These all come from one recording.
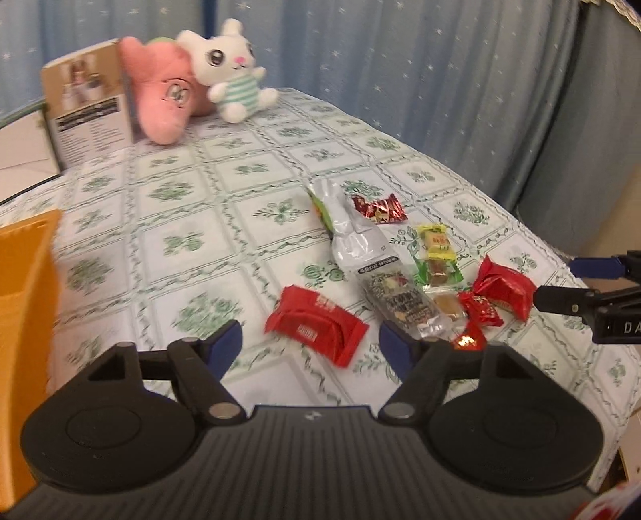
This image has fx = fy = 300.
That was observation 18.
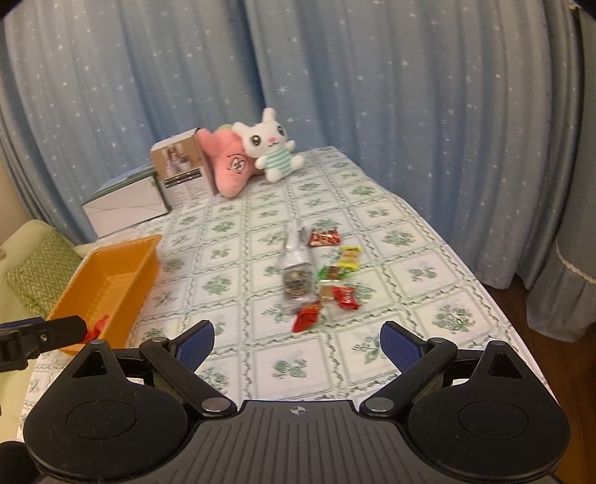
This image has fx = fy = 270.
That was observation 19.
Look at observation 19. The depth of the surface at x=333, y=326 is 326 mm.
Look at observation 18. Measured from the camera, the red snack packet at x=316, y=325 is 186 mm away.
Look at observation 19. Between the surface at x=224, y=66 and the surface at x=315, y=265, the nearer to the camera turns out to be the surface at x=315, y=265.
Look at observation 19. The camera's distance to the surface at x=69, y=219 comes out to 1178 mm.
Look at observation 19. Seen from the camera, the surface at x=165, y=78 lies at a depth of 778 mm.
